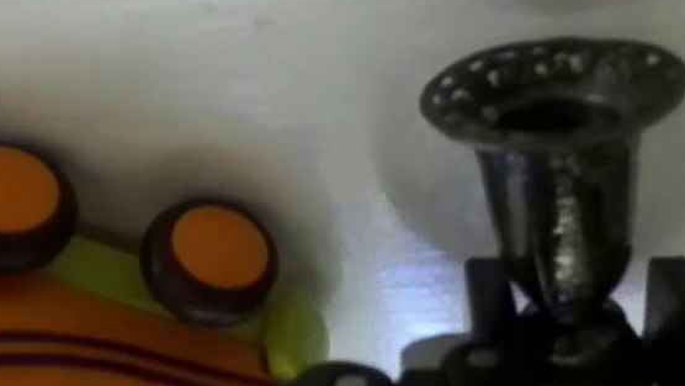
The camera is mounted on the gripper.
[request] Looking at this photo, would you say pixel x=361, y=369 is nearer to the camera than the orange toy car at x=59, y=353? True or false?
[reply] True
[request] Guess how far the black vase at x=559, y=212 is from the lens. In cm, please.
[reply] Approx. 16.5 cm
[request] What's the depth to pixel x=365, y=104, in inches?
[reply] Approx. 7.0 in
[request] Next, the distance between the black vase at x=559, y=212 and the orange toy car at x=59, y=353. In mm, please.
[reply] Approx. 99 mm
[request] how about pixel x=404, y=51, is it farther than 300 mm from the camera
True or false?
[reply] False
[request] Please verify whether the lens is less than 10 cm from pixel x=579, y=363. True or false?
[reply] False
